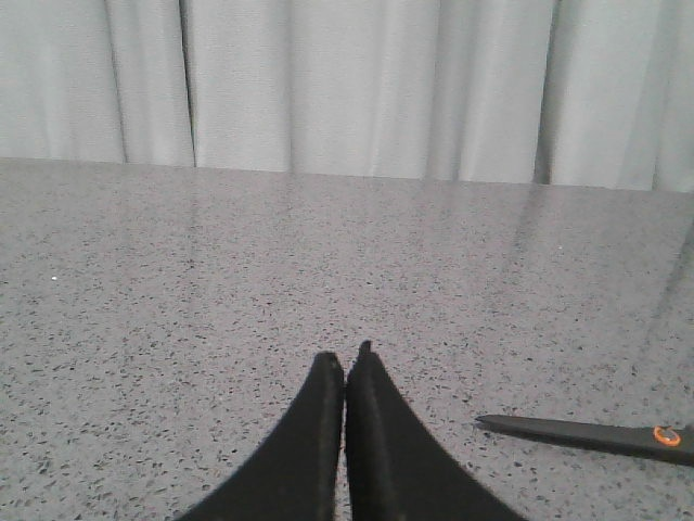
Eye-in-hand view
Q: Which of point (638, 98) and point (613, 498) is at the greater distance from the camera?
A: point (638, 98)
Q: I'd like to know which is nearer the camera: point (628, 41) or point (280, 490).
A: point (280, 490)
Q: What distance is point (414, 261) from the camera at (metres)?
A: approximately 0.405 meters
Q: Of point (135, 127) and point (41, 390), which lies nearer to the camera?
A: point (41, 390)
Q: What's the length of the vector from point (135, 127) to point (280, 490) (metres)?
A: approximately 0.547 meters
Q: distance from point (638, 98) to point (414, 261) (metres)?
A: approximately 0.376 meters
